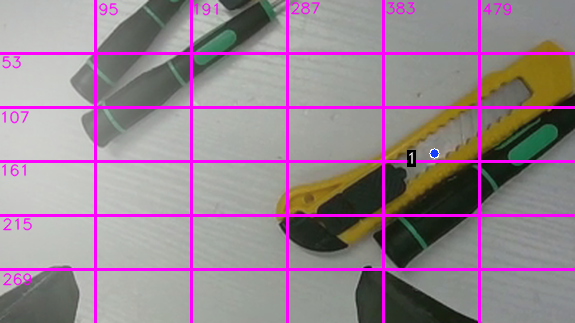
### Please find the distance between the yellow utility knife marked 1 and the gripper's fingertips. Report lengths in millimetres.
126

